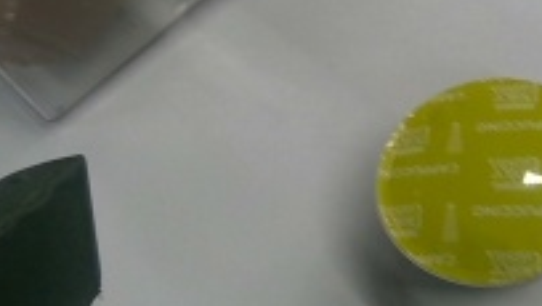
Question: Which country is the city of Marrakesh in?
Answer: Marrakesh is in Morocco.

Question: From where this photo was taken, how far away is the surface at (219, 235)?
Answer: 6 inches

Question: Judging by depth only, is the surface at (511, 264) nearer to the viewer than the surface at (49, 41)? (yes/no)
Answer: Yes

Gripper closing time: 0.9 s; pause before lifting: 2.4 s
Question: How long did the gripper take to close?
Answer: 0.9 s

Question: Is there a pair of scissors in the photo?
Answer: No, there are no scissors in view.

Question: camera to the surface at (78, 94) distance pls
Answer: 7 inches

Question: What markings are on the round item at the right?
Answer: It has pale lettering and small emblems repeated across its top.

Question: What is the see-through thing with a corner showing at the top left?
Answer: A clear plastic container or tray

